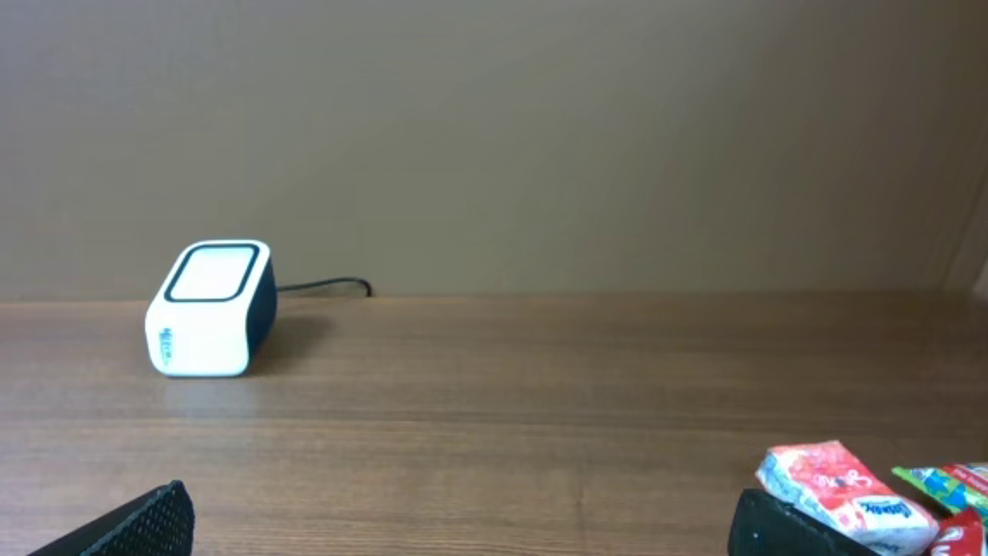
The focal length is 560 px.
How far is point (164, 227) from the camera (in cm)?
61.9
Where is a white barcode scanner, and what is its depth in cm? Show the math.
Pixel: (215, 304)
Edge pixels: (149, 308), (275, 308)
Span in pixels = 275 − 149 = 126 px
Real span ≈ 10.9 cm
Depth = focal length × real span / span in pixels = 560 × 10.9 / 126 = 48.4 cm
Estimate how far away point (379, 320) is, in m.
0.592
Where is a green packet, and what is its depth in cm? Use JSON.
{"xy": [978, 486], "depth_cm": 31.5}
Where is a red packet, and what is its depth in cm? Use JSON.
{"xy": [959, 549], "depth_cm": 28.7}
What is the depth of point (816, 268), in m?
0.622
